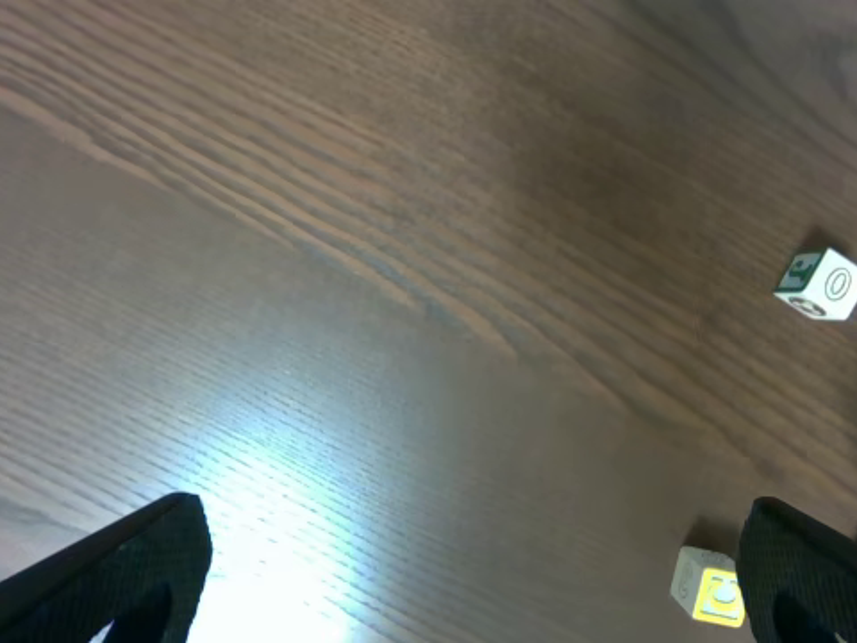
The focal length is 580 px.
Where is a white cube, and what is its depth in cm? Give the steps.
Location: (823, 284)
Opposite edges: (805, 313), (840, 255)
Size in pixels = √((840 - 805)² + (313 - 255)²) = 68 px
True size ≈ 3.7 cm
Distance from the camera = focal length · true size / size in pixels = 580 · 3.7 / 68 = 31.6 cm
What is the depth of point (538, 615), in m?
0.34
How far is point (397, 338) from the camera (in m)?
0.33
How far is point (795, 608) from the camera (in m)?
0.08
